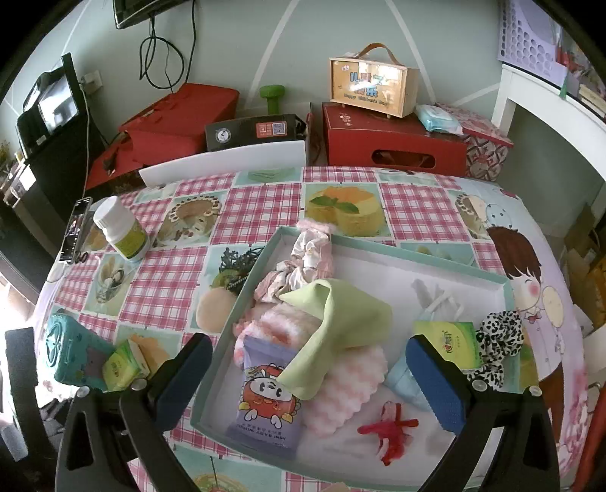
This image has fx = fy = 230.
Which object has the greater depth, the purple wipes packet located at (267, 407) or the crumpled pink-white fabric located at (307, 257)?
The crumpled pink-white fabric.
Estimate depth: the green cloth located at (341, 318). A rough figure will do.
About 139 mm.
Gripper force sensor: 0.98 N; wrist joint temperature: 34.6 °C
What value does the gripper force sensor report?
The gripper force sensor reports 0.98 N.
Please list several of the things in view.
White bottle, green cloth, tray, red boxes, checked tablecloth
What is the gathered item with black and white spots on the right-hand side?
A hair scrunchie
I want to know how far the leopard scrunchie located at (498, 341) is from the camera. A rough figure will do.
That's 158 mm.
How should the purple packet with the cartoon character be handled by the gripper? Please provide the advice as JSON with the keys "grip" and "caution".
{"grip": "Close the jaws gently on the sides of the packet", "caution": "Avoid squeezing hard, as the packaging may tear or its contents may be crushed"}
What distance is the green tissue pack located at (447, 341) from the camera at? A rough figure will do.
Its depth is about 160 mm.
